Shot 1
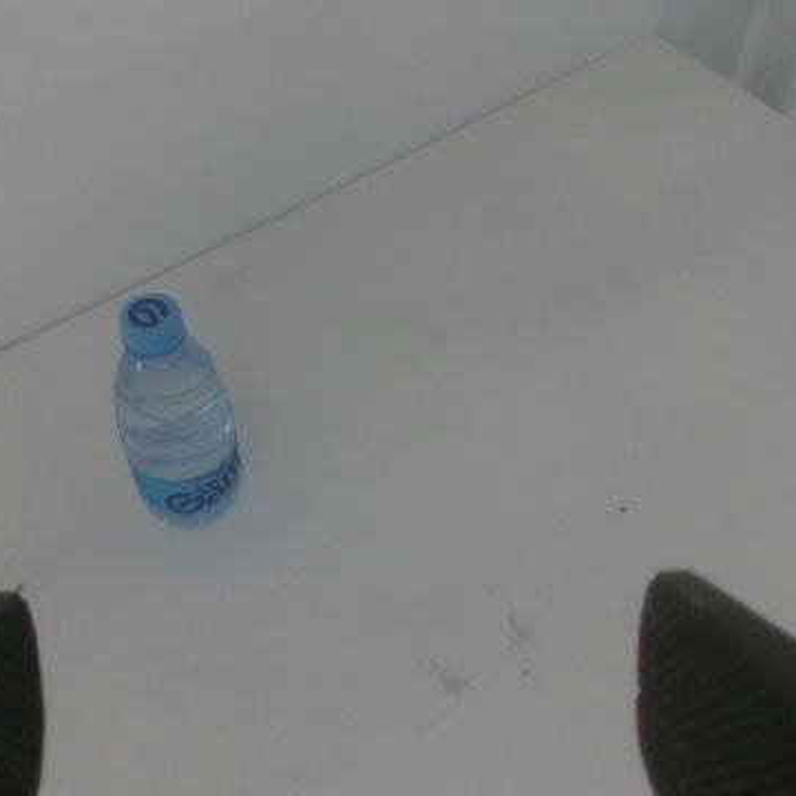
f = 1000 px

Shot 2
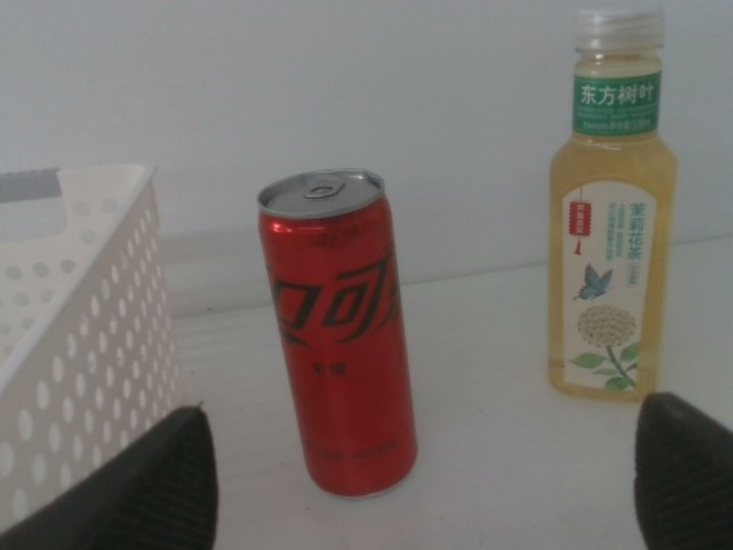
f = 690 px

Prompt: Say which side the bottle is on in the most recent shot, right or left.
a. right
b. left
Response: a

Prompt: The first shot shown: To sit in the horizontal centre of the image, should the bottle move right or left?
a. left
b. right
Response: b

